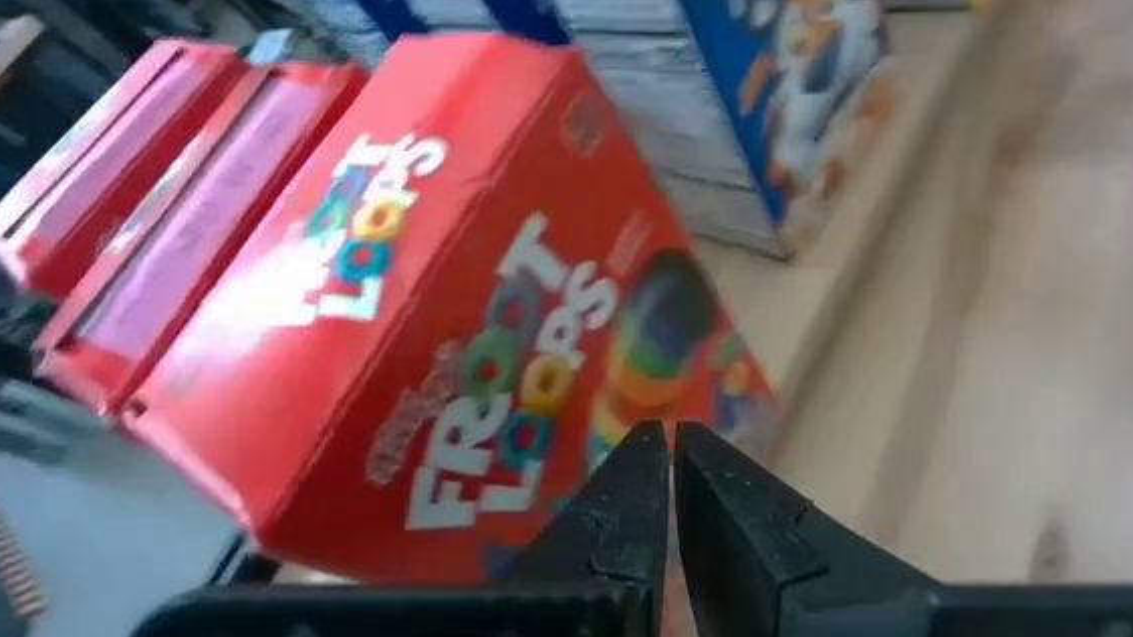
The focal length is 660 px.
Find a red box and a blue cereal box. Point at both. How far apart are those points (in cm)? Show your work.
Red box: at (109, 331), depth: about 10.1 cm
Blue cereal box: at (736, 49), depth: about 14.3 cm
Gap in the image plane: about 12.3 cm
Depth gap = 14.3 - 10.1 = 4.2 cm
Straight-line distance = sqrt(gap in the image plane^2 + depth gap^2) = sqrt(12.3^2 + 4.2^2) = 13.0 cm
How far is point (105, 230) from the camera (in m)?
0.15
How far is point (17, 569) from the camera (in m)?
1.95
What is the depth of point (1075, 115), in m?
0.23
